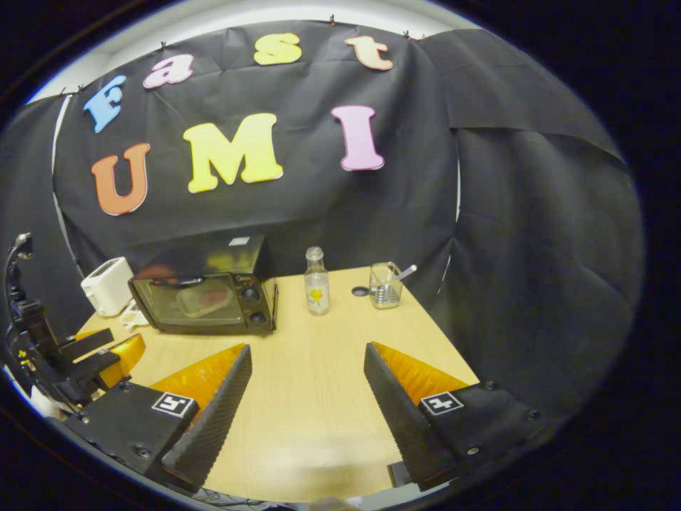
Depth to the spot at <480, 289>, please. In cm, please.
79.7 cm.
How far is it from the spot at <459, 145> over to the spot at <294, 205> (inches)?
29.6 in.
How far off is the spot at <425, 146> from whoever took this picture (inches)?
30.8 in.
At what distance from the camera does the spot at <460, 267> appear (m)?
0.916 m.
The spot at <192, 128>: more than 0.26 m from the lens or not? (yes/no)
Yes.
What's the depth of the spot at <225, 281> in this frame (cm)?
42.1 cm.
